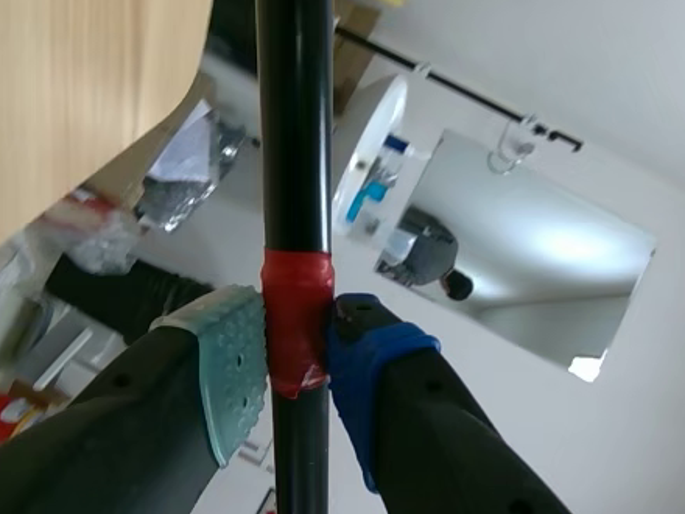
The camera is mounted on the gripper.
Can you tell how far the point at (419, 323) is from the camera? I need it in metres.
About 2.268 m.

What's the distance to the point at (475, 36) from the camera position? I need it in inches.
Looks like 80.9 in.

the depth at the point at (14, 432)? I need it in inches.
Close to 75.4 in.

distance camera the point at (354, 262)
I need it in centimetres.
Approximately 226.7 cm.

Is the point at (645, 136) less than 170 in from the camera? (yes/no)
Yes.

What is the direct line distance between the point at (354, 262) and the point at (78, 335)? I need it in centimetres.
~97.2 cm

